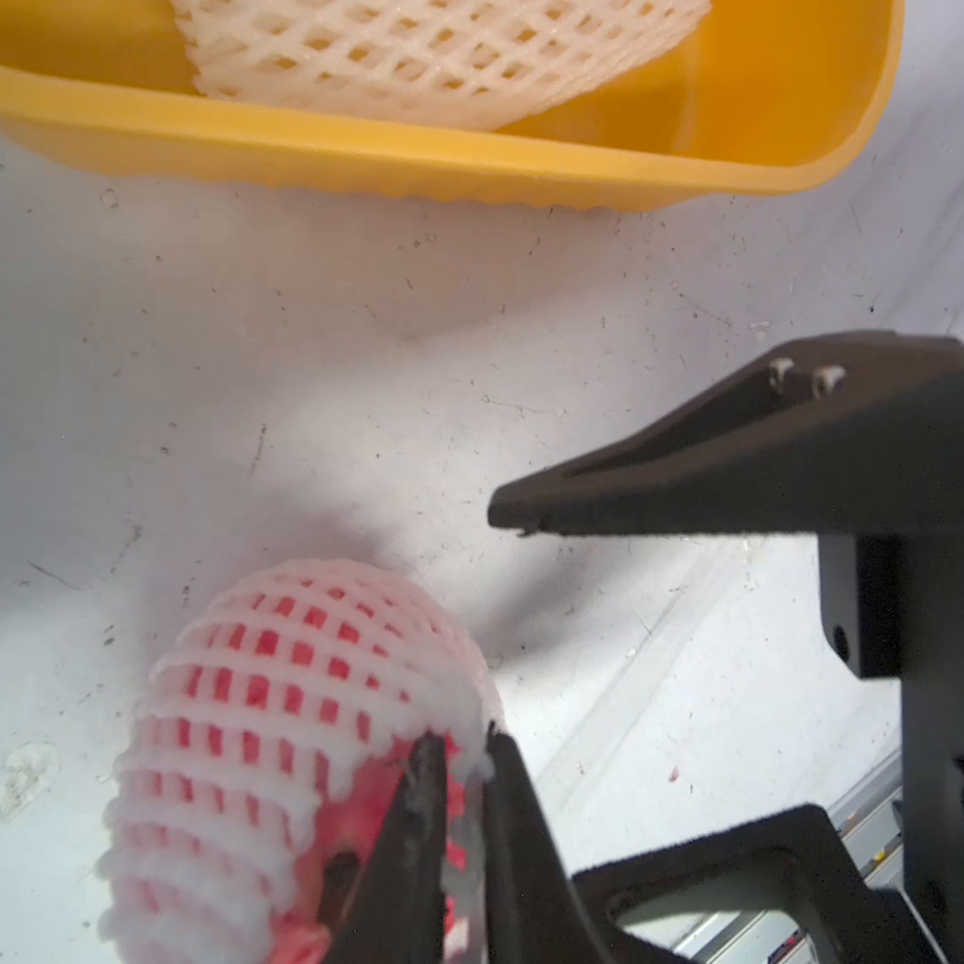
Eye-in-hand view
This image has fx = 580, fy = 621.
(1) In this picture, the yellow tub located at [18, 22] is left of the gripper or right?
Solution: Left.
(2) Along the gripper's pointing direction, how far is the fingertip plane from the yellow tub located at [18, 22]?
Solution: 93 millimeters.
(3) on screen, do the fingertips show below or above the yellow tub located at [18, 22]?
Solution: Below.
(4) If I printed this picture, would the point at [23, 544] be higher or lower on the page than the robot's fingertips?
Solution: Higher.
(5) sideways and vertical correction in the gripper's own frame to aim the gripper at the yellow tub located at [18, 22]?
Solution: Left by 102 millimeters, up by 107 millimeters.
